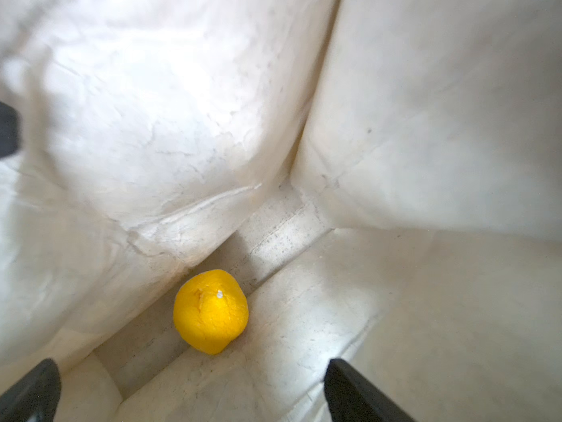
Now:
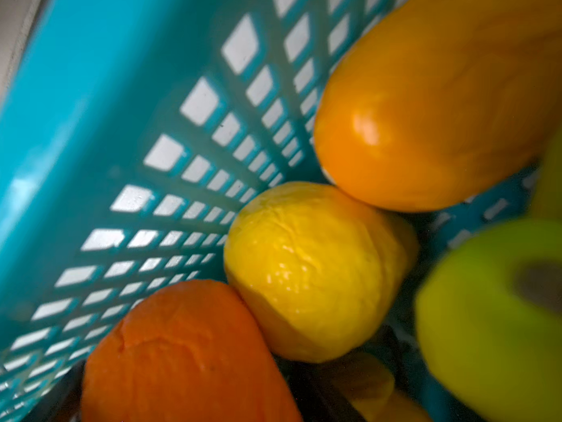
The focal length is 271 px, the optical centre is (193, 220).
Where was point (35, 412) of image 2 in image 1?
on the gripper
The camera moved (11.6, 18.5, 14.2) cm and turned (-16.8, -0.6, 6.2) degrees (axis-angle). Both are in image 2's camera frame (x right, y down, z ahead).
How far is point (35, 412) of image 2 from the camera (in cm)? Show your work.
Match in image 1: it moves with the camera, so can't triangulate
Estimated depth ≈ 6.7 cm
